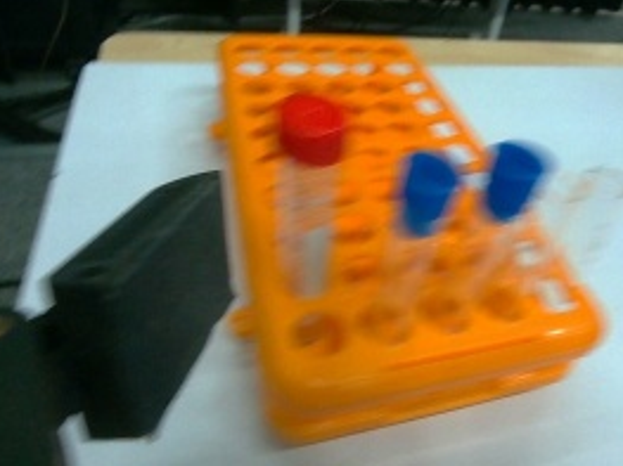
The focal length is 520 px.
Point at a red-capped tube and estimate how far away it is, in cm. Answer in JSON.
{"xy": [311, 131], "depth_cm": 13.1}
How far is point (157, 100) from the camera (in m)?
0.34
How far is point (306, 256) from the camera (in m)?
0.16
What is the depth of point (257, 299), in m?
0.18
